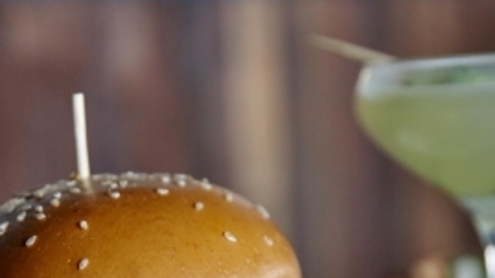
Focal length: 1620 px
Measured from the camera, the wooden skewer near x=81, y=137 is 53 centimetres away.
